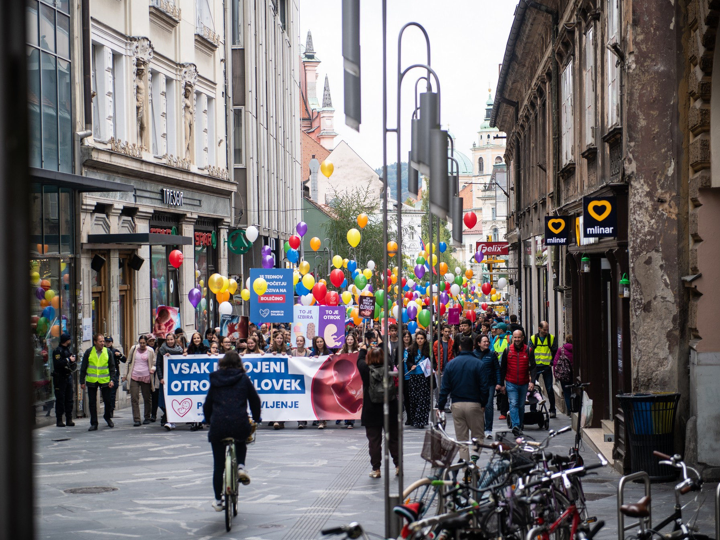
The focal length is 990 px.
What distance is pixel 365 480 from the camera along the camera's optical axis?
12746mm

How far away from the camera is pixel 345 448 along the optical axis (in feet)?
52.4

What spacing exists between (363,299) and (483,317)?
10.3 m

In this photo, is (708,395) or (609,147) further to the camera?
(609,147)

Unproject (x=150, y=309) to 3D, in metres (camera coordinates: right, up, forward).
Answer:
(-5.62, -1.06, 26.51)

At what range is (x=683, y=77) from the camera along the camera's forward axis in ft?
41.9

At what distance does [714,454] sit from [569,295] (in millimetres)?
10001

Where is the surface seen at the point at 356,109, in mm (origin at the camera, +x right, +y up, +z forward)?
(-29, 1349, 8280)

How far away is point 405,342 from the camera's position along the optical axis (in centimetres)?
2018

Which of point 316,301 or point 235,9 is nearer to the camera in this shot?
point 316,301

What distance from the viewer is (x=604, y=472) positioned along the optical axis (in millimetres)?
13394

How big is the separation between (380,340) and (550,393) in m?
3.69

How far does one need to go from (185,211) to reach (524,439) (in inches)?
863

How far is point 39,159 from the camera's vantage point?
20046mm

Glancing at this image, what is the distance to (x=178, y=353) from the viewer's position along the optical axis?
19.6 metres

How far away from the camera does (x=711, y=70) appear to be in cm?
1156

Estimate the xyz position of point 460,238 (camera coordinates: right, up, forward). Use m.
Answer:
(1.72, 0.54, 16.92)

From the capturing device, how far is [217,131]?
33337mm

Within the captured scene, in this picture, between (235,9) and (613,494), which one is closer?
(613,494)

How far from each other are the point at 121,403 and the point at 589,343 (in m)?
11.6

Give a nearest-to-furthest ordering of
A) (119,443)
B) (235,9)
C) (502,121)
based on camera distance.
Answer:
(119,443) → (235,9) → (502,121)

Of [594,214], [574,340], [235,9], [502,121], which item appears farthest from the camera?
[502,121]

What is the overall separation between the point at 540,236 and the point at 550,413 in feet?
25.5
